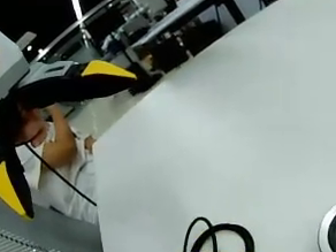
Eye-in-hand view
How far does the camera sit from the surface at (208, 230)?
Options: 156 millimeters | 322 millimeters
156 millimeters
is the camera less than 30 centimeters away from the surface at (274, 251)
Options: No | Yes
Yes
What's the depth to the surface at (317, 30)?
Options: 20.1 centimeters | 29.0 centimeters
29.0 centimeters
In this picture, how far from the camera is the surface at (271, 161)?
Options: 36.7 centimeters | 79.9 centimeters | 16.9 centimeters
16.9 centimeters
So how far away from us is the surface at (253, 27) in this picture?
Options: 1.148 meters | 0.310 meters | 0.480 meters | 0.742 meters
0.480 meters
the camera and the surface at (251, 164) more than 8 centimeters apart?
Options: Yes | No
Yes
